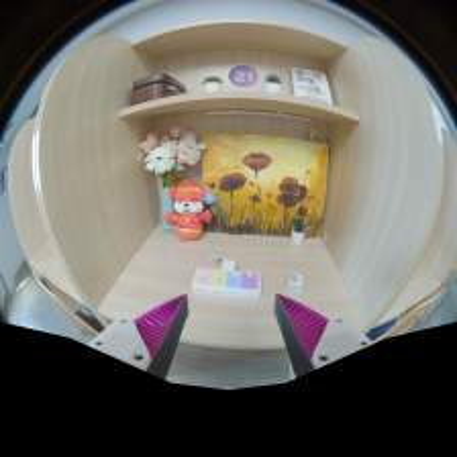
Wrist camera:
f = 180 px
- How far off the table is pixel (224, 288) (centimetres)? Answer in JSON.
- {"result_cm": 3.8}
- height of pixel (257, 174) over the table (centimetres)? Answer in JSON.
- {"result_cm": 24.7}
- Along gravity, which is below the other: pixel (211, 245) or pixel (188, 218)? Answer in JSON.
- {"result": "pixel (211, 245)"}
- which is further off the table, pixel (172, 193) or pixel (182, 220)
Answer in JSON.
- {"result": "pixel (172, 193)"}
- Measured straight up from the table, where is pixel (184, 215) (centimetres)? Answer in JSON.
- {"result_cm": 10.8}
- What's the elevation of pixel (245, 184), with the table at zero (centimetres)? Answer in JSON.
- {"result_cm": 20.4}
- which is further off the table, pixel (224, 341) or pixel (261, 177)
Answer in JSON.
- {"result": "pixel (261, 177)"}
